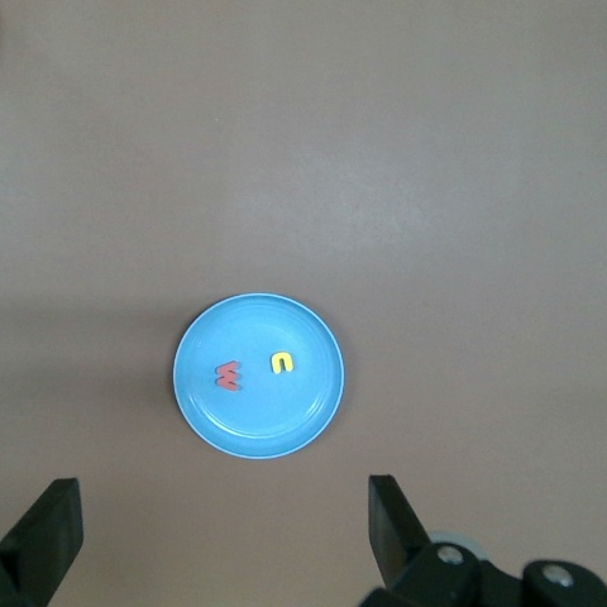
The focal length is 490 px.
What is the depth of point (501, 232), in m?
0.57
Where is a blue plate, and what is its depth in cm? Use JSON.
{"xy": [259, 373], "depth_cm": 58.5}
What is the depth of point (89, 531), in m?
0.62
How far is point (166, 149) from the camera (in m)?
0.56
